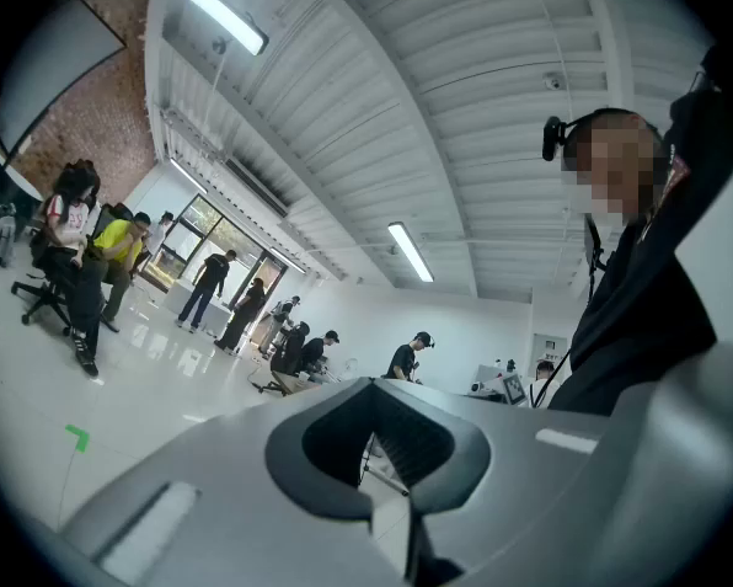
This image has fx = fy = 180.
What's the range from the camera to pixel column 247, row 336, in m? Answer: About 4.94m.
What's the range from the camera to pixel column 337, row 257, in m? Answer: About 4.38m.
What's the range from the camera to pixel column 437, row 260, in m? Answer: About 2.85m.
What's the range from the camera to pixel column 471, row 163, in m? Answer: About 1.32m.
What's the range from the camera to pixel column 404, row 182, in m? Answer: About 1.86m.
